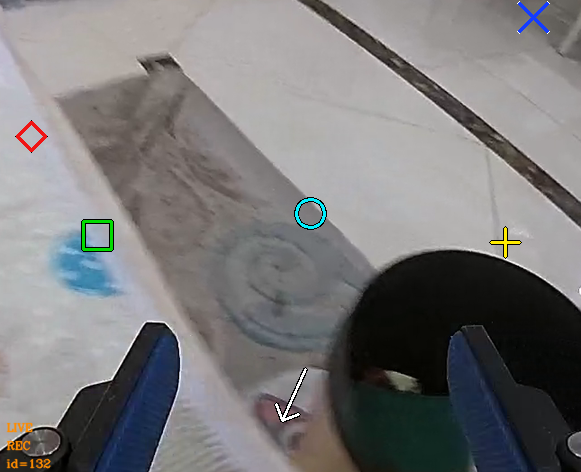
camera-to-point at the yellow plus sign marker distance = 1.00 metres
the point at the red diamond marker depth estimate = 0.26 metres
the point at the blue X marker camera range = 1.95 metres
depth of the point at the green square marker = 0.23 metres
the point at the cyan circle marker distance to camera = 0.97 metres
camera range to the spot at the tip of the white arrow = 0.51 metres
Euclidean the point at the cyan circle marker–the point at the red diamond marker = 0.72 metres
